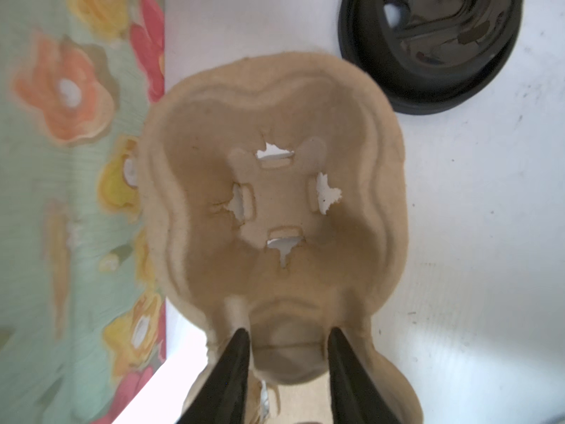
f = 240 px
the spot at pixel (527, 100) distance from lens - 12.3 centimeters
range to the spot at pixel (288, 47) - 13.3 centimeters
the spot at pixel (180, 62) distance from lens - 13.8 centimeters
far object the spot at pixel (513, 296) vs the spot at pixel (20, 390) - the spot at pixel (513, 296)
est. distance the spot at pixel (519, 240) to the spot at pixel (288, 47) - 16.3 centimeters
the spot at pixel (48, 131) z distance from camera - 7.9 centimeters
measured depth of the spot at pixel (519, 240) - 12.8 centimeters
